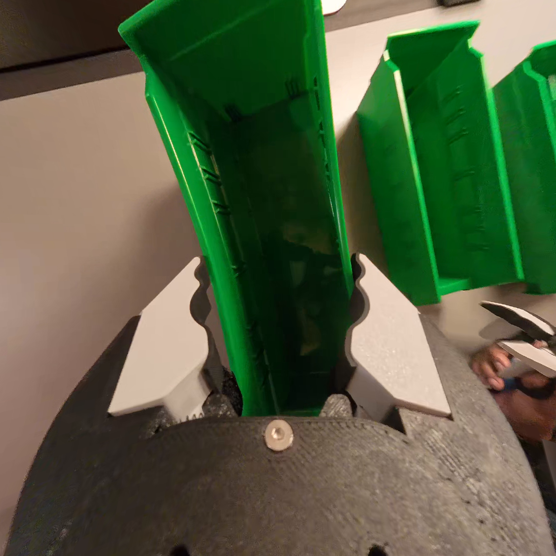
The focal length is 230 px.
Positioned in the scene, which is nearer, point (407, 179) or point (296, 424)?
point (296, 424)

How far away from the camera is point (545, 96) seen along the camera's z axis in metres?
0.256

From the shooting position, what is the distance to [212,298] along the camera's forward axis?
320 mm

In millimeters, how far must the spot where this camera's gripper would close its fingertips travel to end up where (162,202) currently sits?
234

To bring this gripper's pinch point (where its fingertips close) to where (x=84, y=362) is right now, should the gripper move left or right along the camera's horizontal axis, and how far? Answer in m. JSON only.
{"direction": "left", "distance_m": 0.255}

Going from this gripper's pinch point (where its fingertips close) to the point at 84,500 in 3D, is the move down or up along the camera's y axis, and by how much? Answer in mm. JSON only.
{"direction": "down", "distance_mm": 58}

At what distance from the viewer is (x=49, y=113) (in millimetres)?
287

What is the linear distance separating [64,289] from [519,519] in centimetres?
41.1

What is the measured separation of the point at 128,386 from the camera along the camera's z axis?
6.4cm

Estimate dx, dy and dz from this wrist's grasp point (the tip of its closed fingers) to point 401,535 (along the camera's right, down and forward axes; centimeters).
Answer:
(2.0, 5.8, -11.4)

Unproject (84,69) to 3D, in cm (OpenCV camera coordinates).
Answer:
(-24.0, -25.9, 29.0)

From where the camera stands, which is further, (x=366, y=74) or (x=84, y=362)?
(x=366, y=74)

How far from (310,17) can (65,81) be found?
0.340 m

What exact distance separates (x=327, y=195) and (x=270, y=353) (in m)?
0.145

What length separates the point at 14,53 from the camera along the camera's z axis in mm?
280

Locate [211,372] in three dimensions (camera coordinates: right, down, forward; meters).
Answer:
(-0.020, 0.029, 0.072)

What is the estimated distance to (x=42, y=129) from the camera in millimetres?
287

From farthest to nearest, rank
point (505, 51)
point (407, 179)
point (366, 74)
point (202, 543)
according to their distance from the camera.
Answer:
point (505, 51) > point (366, 74) > point (407, 179) > point (202, 543)

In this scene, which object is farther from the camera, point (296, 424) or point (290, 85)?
point (290, 85)

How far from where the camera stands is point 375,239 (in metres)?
0.348

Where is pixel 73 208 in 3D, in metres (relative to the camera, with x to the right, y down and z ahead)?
(-0.259, -0.088, 0.296)

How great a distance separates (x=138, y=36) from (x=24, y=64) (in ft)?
1.007

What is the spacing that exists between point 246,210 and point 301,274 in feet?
0.253

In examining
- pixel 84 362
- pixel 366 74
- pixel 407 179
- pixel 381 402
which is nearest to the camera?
pixel 381 402

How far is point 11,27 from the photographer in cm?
27.8

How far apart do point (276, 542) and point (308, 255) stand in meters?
0.190

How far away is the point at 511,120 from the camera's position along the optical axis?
0.958 feet
